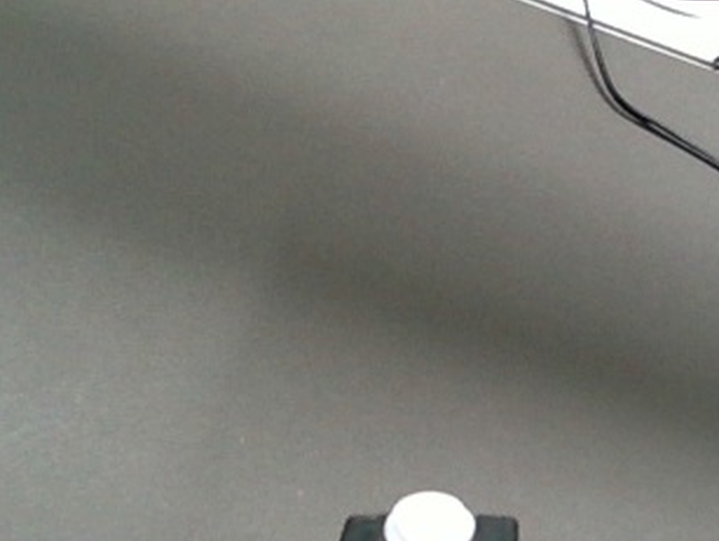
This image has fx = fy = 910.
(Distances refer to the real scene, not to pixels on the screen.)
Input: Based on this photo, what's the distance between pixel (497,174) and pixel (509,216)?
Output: The distance is about 22 mm.
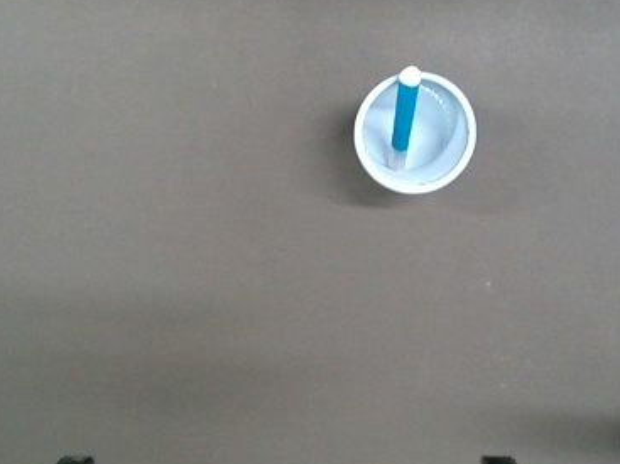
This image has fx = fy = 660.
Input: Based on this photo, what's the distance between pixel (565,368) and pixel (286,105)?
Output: The distance is about 358 mm.
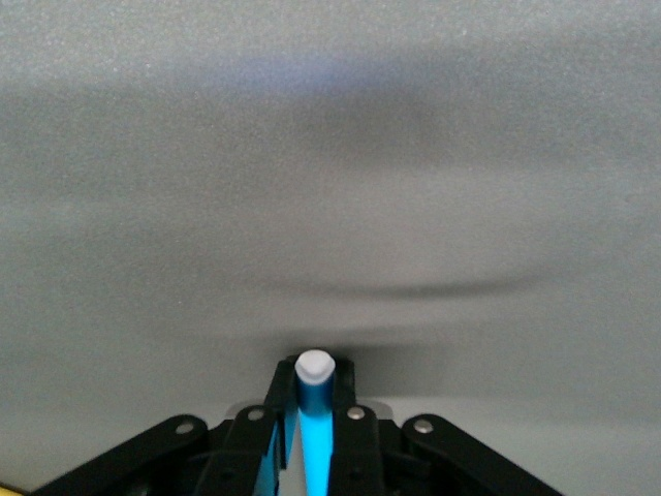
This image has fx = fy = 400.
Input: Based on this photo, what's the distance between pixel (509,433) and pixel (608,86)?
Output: The distance is about 138 mm.
